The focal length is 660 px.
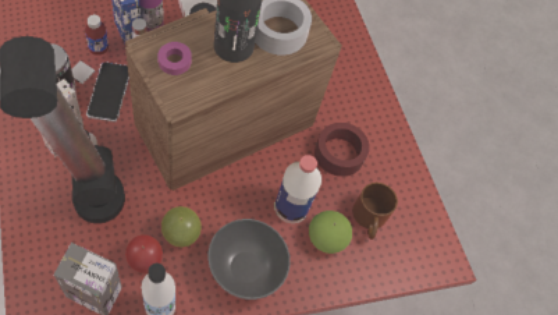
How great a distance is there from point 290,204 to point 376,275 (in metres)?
0.225

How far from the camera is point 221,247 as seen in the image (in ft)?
4.456

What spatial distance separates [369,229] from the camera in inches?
55.94

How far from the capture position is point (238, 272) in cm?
136.0

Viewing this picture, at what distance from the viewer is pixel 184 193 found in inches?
55.99

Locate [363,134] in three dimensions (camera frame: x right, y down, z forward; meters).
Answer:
(0.176, -0.051, 1.488)

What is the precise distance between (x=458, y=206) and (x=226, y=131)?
1.155 meters

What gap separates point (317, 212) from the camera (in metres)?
1.446

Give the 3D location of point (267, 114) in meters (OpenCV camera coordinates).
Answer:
(-0.023, -0.085, 1.349)

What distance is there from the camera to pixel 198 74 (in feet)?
3.952

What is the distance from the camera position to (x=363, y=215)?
1.406 m

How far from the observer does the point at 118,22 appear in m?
1.534

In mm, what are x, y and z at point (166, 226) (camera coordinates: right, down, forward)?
(-223, 138, 1318)

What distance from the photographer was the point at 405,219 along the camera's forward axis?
1467 mm
